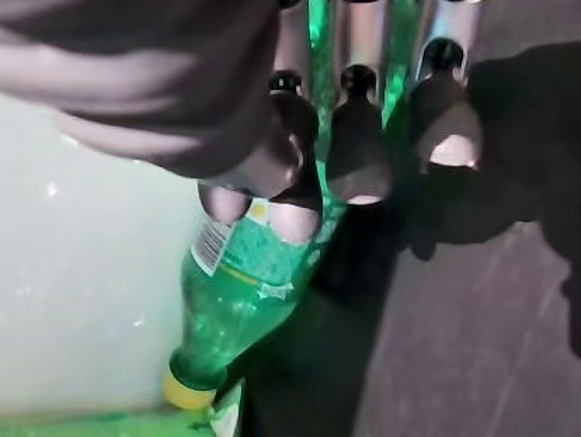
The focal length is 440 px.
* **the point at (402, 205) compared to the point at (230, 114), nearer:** The point at (230, 114).
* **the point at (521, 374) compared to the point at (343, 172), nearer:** The point at (343, 172).
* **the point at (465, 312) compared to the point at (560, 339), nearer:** The point at (560, 339).
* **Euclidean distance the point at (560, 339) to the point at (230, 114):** 13.2 cm.
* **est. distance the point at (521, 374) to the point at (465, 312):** 2.6 cm.
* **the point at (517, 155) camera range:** 16.1 cm.
